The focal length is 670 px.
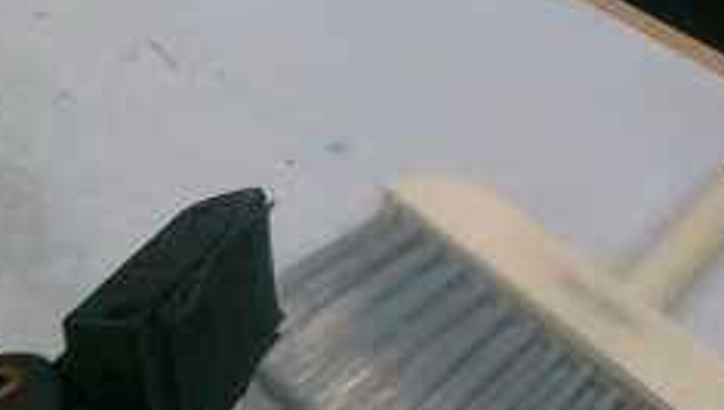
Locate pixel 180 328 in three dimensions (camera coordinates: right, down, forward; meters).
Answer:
(-0.018, 0.013, 0.072)

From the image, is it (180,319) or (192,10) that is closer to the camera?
(180,319)

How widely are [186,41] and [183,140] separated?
72 millimetres

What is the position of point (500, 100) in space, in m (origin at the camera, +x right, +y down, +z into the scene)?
(0.068, -0.051, 0.323)

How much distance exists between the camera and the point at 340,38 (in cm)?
33.6

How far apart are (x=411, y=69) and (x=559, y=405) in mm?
194

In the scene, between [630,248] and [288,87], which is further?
[288,87]

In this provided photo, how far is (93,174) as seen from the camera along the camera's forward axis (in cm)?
23.1

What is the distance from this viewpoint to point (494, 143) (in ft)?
0.954

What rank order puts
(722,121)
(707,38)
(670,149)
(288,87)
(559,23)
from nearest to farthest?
(288,87) < (670,149) < (722,121) < (559,23) < (707,38)

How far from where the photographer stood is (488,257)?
8.61 inches

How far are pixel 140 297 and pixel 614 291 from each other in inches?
6.89

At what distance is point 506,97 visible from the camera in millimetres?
325

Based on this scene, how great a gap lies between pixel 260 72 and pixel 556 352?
17.7cm

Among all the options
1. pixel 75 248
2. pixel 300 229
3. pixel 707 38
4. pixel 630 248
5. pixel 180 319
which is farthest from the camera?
pixel 707 38

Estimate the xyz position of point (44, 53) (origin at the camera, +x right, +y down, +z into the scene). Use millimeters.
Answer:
(-121, -58, 278)

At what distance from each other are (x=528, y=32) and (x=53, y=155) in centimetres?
26.8

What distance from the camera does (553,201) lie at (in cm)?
26.6

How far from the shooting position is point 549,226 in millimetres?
254

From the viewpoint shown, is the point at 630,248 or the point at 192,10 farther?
the point at 192,10

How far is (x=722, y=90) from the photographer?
0.385 metres

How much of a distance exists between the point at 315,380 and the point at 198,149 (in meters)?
0.106

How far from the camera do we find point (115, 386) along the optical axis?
2.73 inches
